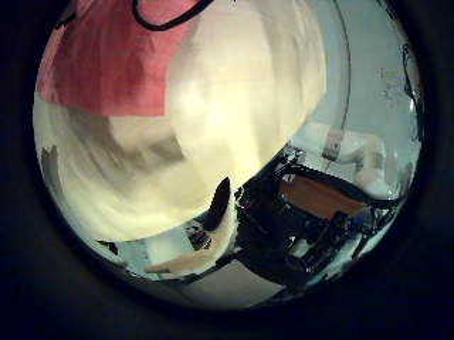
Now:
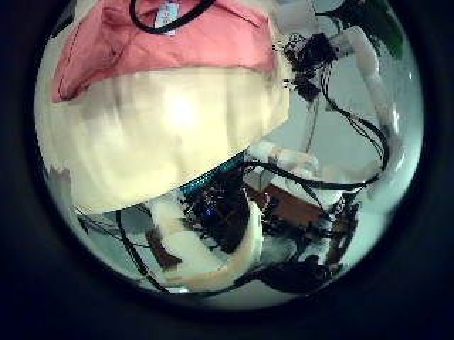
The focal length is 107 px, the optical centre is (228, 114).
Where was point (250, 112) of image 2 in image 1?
[296, 73]
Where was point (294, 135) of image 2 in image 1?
[325, 113]
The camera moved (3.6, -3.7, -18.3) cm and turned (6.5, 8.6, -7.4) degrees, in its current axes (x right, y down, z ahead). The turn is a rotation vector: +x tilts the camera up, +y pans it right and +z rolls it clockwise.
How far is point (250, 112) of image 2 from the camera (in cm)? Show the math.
In image 1: (296, 73)
Lens distortion: too large to triangulate
Depth ≈ 39.7 cm
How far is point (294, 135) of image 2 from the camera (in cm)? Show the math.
In image 1: (325, 113)
Lens distortion: too large to triangulate
Depth ≈ 110.8 cm
